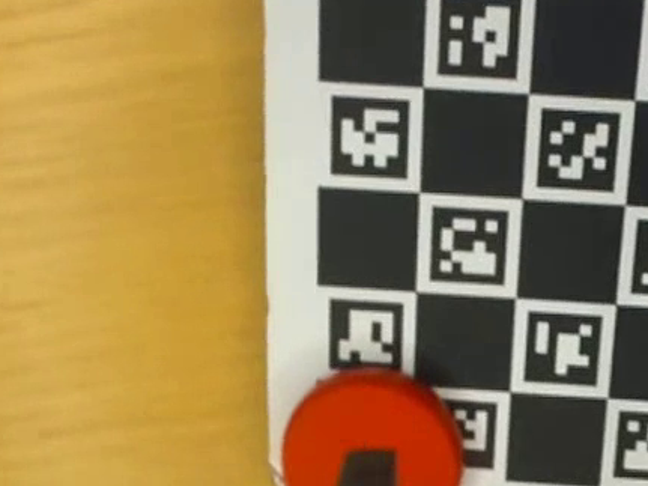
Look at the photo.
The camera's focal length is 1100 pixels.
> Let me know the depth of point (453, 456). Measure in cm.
22
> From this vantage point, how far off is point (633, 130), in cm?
20
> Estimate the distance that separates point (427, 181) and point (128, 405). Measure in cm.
8
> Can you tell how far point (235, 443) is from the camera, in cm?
24
